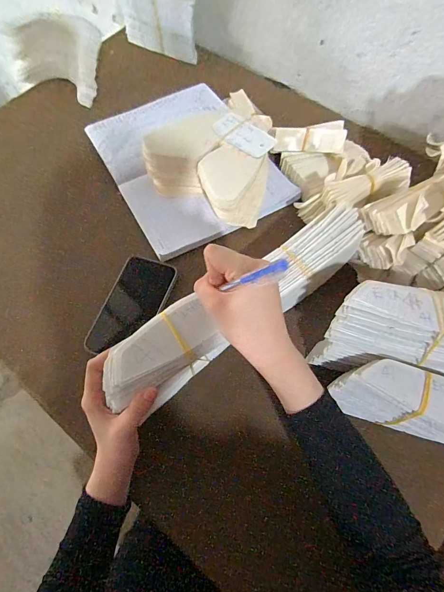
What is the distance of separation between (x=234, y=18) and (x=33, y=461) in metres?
1.248

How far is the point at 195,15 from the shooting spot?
693 mm

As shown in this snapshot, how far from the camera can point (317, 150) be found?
0.564m

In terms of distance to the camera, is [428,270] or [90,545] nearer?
[90,545]

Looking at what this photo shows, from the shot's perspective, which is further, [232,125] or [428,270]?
[232,125]

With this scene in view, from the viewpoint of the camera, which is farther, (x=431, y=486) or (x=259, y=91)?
(x=259, y=91)

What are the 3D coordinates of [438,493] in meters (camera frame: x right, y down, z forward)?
(0.258, 0.240, 0.354)

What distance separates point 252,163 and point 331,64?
0.842ft

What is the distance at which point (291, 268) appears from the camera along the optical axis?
43.5 cm

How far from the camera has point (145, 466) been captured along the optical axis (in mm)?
373

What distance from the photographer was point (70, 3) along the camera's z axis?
0.975 metres

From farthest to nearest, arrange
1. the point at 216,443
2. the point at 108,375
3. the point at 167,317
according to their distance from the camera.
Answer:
the point at 216,443, the point at 167,317, the point at 108,375

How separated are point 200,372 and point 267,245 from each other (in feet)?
0.746

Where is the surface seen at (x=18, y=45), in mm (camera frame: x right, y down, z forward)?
(-371, -438, 663)

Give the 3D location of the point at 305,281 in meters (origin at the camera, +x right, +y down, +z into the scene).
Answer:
(0.108, -0.012, 0.431)

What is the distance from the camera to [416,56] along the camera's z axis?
1.819 ft

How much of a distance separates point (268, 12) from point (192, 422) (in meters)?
0.691

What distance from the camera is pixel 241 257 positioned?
28.2 centimetres

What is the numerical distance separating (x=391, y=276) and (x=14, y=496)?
1207 millimetres

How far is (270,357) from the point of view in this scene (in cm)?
28.3

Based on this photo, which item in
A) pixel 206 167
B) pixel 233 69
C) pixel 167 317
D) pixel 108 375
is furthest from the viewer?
pixel 233 69

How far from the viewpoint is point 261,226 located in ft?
1.752

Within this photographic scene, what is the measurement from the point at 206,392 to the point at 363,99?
581mm
